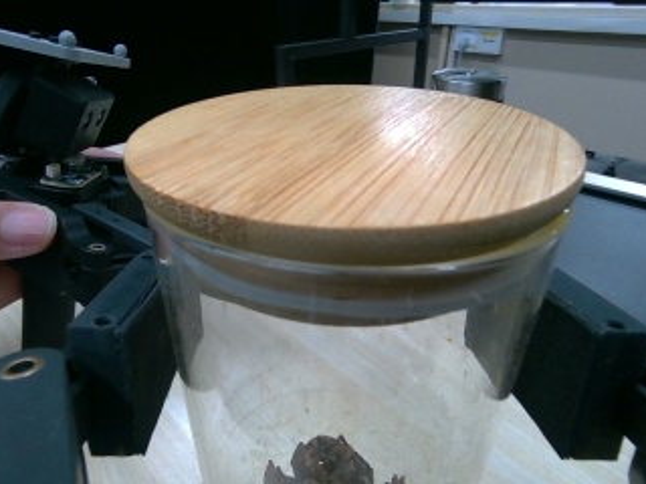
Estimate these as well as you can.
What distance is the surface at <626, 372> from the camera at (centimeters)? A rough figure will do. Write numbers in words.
seven centimetres

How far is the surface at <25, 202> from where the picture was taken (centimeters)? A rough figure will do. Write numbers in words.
fifteen centimetres

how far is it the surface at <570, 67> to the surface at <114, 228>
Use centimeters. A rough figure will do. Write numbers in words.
one hundred sixty-eight centimetres

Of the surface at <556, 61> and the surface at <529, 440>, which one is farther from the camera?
the surface at <556, 61>

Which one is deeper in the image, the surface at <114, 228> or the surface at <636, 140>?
the surface at <636, 140>

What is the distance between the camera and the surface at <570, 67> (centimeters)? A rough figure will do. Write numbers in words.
one hundred forty-eight centimetres

